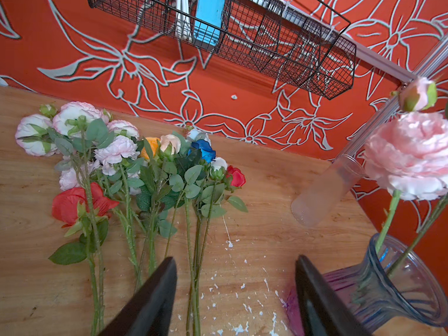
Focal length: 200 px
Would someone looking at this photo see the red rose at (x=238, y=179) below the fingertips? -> No.
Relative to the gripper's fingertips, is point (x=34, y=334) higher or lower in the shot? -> In the shot, point (x=34, y=334) appears lower than the gripper's fingertips.
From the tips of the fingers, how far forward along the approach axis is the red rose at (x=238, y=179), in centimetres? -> The red rose at (x=238, y=179): 37.3 cm.
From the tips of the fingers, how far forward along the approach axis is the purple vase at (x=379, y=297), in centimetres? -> The purple vase at (x=379, y=297): 7.7 cm.
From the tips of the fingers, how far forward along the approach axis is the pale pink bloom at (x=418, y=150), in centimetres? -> The pale pink bloom at (x=418, y=150): 9.5 cm.
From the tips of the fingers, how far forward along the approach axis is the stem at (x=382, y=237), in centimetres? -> The stem at (x=382, y=237): 12.4 cm.
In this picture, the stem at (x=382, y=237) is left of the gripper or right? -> Right for the stem at (x=382, y=237).
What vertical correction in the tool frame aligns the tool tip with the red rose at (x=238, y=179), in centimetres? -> In the gripper's own frame, the vertical correction needed to align with the red rose at (x=238, y=179) is 20.0 cm down.
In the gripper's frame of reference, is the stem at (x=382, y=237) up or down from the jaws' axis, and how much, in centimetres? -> For the arm to point straight at the stem at (x=382, y=237), its up/down shift in the gripper's own frame is 12.4 cm down.
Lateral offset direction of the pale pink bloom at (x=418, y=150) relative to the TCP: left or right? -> Easy: right.
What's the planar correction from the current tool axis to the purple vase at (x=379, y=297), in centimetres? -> It's 17.8 cm to the right and 16.6 cm down in the gripper's frame.
